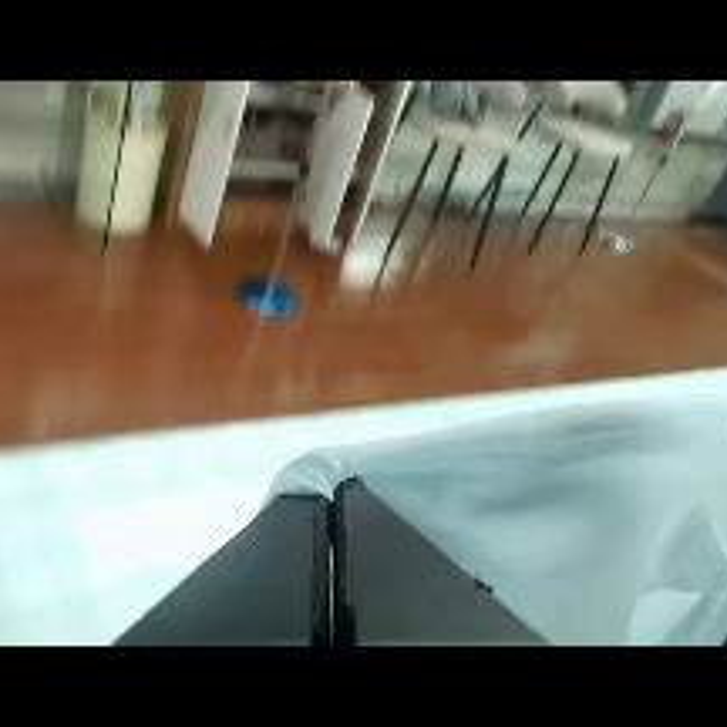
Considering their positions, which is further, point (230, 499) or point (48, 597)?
point (230, 499)

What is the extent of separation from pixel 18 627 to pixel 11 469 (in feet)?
0.67

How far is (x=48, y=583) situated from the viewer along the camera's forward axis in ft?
2.49

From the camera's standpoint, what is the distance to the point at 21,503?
2.715 feet

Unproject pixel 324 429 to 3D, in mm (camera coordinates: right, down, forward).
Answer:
(-53, 90, 1101)

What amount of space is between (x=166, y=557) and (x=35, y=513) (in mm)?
142

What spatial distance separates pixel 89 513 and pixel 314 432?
33.6cm

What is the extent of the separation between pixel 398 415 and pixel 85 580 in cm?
53.6

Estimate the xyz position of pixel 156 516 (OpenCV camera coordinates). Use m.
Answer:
(-0.225, 0.167, 0.872)

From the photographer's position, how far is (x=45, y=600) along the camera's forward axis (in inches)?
29.19

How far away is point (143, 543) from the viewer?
837 mm

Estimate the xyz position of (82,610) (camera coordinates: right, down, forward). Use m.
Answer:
(-0.263, 0.232, 0.746)

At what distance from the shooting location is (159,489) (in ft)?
2.98

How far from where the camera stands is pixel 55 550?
793mm

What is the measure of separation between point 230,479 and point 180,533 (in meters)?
0.11

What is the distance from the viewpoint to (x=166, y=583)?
0.81 metres

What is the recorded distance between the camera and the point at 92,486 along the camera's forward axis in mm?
879

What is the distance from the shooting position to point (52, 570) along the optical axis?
2.534ft

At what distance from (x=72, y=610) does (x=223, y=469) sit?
0.27 meters
